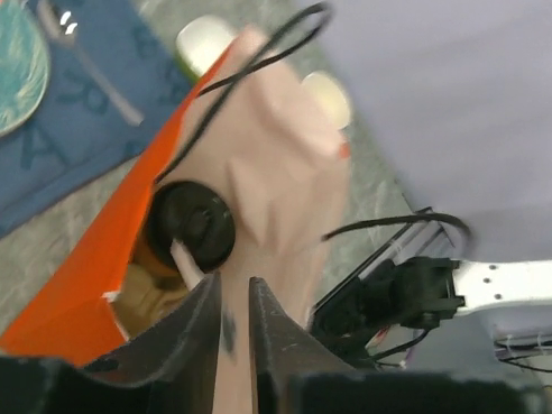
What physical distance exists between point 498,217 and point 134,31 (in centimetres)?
66.3

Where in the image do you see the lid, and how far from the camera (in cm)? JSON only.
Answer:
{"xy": [192, 223], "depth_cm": 38.2}

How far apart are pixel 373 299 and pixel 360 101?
41.6 cm

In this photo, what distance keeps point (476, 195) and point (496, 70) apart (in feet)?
0.702

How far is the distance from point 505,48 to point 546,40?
0.173 feet

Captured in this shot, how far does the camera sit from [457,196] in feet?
2.698

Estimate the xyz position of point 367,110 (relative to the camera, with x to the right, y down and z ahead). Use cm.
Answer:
(17.5, -18.5, 86.7)

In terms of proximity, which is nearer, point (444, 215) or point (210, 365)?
point (210, 365)

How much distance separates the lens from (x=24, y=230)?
41.2 cm

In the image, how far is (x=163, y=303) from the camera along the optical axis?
0.435 meters

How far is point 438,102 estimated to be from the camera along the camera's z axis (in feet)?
2.559

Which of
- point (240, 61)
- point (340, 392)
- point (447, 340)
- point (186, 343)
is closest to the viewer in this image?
point (340, 392)

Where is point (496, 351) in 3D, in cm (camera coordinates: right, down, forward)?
(41.3, 27.2, 82.6)

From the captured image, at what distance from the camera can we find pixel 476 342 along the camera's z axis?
2.621ft

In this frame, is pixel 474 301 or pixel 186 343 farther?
pixel 474 301

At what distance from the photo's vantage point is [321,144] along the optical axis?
32.4 centimetres

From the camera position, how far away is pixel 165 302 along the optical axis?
43.6cm

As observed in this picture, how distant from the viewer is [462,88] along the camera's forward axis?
74.5cm
